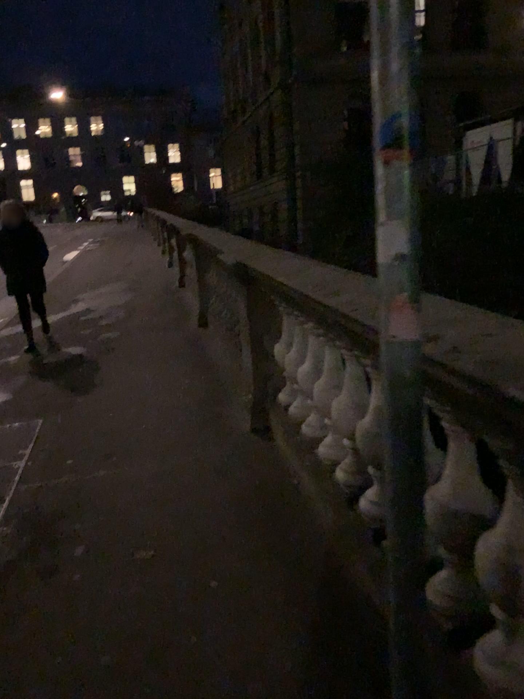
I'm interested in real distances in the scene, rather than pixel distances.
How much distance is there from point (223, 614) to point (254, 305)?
1.90 metres

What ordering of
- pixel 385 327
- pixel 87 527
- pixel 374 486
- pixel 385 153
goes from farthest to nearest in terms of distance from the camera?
pixel 87 527 → pixel 374 486 → pixel 385 327 → pixel 385 153

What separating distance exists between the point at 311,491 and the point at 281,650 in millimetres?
883

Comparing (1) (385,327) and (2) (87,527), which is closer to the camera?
(1) (385,327)

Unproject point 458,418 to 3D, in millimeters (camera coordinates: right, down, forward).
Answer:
(476, 183, 1396)

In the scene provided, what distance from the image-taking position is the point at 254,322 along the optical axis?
3570mm

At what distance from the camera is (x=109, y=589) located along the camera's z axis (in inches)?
87.1

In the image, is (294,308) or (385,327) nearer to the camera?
(385,327)

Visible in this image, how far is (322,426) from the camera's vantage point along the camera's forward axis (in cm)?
264

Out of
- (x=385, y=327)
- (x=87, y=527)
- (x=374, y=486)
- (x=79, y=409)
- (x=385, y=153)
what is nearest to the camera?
(x=385, y=153)

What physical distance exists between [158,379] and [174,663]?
3075mm

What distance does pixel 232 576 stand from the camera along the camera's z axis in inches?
87.6

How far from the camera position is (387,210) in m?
0.97

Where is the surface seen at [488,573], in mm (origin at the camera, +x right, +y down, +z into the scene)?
(510, 519, 1299)

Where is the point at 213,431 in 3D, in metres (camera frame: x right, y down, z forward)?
(-0.30, 0.56, 3.63)

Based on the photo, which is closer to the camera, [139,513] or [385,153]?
[385,153]

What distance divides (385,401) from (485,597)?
0.62m

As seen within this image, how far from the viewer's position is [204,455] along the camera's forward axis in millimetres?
3295

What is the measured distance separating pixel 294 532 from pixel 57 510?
3.91 feet

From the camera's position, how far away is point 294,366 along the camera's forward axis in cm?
293

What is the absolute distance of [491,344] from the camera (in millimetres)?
1182

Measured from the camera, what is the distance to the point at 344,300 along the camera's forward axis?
1.88 meters

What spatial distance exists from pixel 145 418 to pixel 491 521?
2.88m
